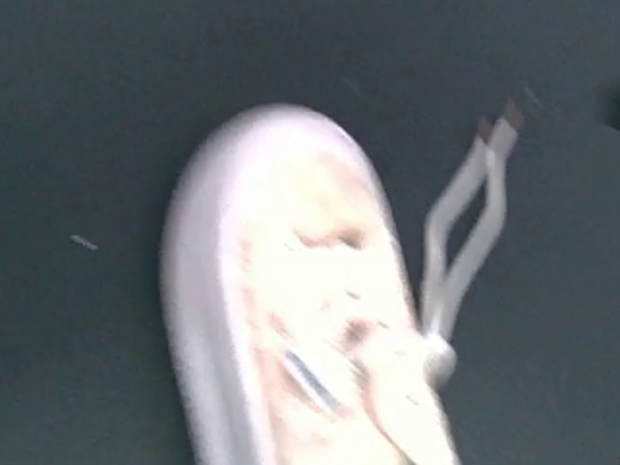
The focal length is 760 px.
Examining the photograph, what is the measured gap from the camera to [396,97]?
464mm

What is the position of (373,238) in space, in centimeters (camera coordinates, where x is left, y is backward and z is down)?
(-2.8, -33.9, 0.2)

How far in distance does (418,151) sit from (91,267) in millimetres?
216

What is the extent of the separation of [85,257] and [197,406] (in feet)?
0.255

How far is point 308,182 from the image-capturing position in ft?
1.094

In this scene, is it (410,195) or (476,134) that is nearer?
(410,195)

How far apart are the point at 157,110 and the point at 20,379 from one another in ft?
0.481

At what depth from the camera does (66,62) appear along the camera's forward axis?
0.352 m

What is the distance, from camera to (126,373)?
0.304m

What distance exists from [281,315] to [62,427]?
9.2 centimetres

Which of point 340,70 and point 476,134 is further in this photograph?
point 476,134

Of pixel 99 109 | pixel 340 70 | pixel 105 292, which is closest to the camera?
pixel 105 292

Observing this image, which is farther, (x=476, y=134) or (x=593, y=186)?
(x=593, y=186)

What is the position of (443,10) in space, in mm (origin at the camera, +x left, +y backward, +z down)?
(-93, -532, -156)

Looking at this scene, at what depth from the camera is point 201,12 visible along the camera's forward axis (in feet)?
1.348

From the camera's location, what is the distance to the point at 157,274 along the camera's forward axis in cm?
33.0

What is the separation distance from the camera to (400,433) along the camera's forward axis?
0.969 feet

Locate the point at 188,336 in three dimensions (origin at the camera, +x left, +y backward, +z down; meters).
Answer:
(0.050, -0.310, 0.042)

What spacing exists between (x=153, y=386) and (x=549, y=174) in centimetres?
31.7

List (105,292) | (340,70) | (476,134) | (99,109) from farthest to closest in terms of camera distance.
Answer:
(476,134) > (340,70) > (99,109) > (105,292)

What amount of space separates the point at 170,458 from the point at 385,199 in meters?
0.188

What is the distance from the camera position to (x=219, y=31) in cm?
41.1

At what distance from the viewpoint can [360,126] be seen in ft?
1.433
